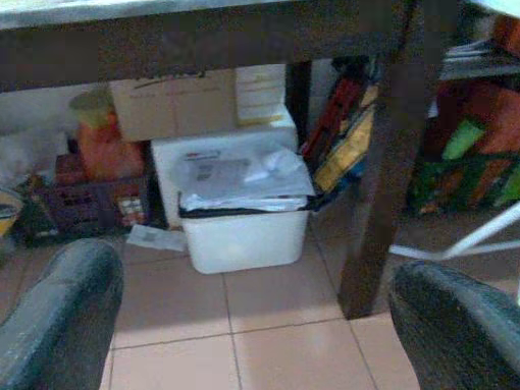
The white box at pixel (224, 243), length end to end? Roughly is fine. 11 inches
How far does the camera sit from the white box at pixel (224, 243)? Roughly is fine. 39 inches
